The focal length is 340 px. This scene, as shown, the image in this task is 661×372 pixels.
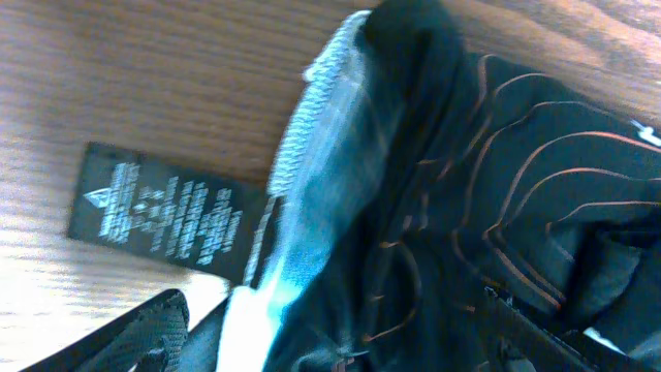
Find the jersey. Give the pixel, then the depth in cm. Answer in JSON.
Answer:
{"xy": [497, 186], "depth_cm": 12.0}

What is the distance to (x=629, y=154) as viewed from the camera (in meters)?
0.13

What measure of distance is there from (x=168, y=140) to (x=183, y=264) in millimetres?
40

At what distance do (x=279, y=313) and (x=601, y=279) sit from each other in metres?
0.12

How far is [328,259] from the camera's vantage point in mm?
114

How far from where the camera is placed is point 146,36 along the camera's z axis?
0.10 meters

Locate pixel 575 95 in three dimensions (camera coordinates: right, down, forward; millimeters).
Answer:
(91, -34, 124)

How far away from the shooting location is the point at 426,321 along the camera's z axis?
0.12 meters

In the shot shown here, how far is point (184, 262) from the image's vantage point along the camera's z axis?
10.8cm

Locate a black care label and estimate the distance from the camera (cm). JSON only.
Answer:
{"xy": [155, 211], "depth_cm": 10.4}

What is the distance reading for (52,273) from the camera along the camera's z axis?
0.336ft

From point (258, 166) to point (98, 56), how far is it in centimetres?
5.4

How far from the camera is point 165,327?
8.4cm

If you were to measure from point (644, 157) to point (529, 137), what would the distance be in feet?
0.17

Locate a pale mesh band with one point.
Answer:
(311,134)

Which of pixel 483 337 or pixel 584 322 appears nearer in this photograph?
pixel 483 337

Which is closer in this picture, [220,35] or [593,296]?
[220,35]

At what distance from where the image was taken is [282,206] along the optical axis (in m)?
0.11

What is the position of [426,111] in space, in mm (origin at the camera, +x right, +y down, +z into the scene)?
(31, -25, 112)
